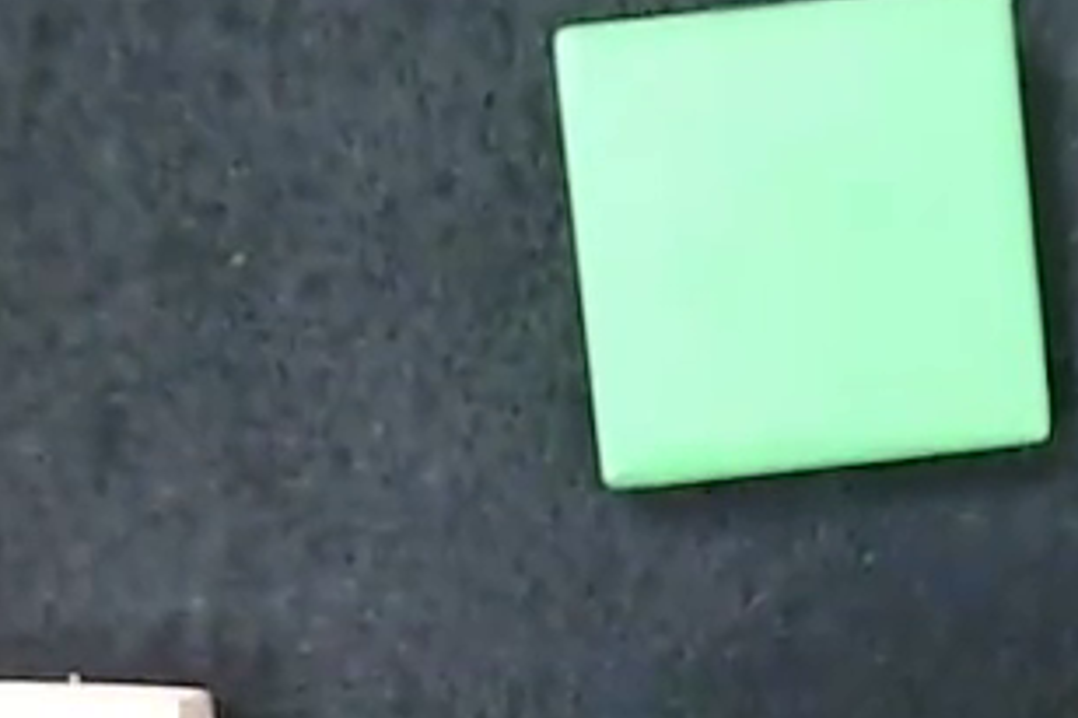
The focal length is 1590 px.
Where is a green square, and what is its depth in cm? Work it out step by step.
Position in the image: (803, 229)
Edge pixels: (779, 0), (830, 466)
Size in the image = √((830 − 779)² + (466 − 0)²) = 469 px
True size ≈ 3.7 cm
Depth = focal length × true size ÷ size in the image = 1590 × 3.7 ÷ 469 = 12.5 cm
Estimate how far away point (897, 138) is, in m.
0.125
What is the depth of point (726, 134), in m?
0.125
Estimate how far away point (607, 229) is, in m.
0.125
